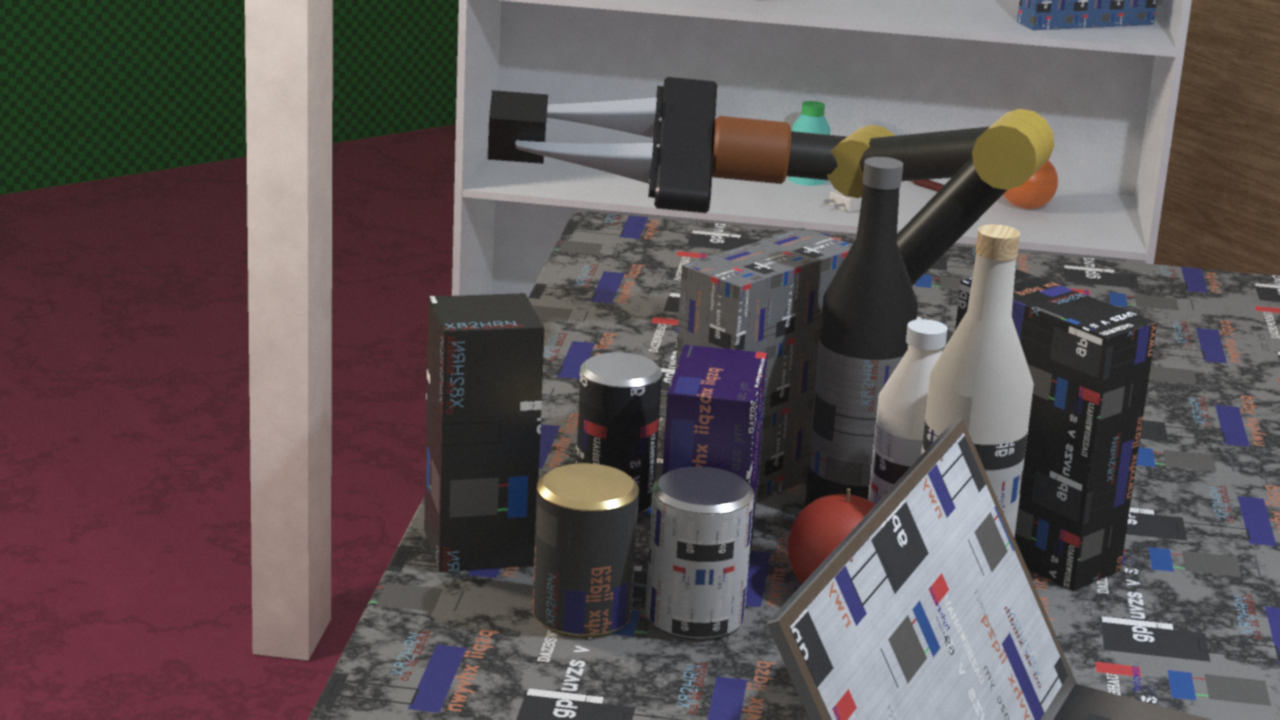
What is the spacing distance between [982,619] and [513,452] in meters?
0.397

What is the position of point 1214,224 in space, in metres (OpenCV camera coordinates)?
(1.108, -0.261, 4.459)

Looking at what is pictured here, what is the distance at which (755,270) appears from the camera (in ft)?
6.072

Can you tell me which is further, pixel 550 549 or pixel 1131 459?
pixel 1131 459

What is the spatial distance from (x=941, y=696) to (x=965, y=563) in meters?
0.118

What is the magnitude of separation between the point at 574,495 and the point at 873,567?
292mm

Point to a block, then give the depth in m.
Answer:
[516, 125], 2.054 m

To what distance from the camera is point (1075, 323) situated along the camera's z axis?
5.724ft

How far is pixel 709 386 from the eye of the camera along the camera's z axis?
5.669 ft

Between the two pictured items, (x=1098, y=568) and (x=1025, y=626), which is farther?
(x=1098, y=568)

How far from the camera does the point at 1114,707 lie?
1.616m

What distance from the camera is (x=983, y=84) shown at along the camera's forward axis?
118.82 inches

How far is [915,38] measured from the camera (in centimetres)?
300.8

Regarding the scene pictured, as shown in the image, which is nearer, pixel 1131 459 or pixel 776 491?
pixel 1131 459

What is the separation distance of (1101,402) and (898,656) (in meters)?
0.390

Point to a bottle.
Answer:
(860,340)

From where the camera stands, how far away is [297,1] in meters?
2.981

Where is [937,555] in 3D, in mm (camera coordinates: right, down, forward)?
(196, 129, 1522)

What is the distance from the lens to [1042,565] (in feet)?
5.971
